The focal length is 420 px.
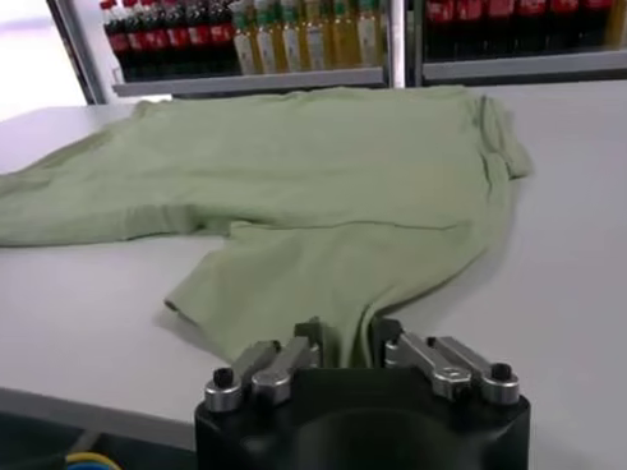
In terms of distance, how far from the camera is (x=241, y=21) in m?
1.20

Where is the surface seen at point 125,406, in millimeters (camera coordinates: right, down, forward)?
(-96, 88, 221)

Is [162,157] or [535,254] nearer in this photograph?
[535,254]

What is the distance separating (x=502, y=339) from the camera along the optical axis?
22.5 cm

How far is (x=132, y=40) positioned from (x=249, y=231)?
124.6cm

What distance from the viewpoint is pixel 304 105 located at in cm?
63.9

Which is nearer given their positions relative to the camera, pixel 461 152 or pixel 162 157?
pixel 461 152

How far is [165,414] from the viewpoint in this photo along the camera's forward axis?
21.4 centimetres

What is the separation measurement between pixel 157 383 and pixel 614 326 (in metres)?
0.25

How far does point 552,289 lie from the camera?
252 millimetres

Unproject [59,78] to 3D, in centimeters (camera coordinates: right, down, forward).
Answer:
(-129.9, -80.0, 224.2)

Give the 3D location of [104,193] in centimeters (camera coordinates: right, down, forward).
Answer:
(-21.4, -4.2, 44.6)

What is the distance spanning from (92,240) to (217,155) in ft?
0.60

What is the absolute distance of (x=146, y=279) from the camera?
1.037 ft

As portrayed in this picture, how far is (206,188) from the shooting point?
0.42m

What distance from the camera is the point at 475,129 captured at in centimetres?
46.4

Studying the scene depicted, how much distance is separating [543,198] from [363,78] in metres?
0.90

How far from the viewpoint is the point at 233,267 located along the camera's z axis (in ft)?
0.92

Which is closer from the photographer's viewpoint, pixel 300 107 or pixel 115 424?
pixel 115 424

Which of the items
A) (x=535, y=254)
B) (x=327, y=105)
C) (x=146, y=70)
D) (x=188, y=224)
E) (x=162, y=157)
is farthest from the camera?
(x=146, y=70)

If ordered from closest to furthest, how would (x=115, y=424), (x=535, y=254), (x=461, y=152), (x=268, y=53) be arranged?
(x=115, y=424), (x=535, y=254), (x=461, y=152), (x=268, y=53)

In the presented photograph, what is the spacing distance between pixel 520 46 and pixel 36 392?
3.882 feet

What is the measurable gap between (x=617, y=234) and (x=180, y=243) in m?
0.33
